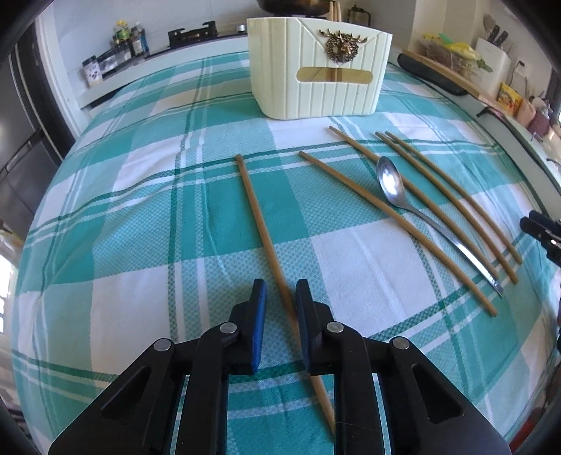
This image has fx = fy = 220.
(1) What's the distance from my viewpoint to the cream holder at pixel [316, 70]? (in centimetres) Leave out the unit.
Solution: 18.1
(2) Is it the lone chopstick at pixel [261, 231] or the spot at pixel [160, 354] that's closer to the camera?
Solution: spot at pixel [160, 354]
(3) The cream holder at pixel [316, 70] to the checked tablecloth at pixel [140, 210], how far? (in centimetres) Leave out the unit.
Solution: 22.2
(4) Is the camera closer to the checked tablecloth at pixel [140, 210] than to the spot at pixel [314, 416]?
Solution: no
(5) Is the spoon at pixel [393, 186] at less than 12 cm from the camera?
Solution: no
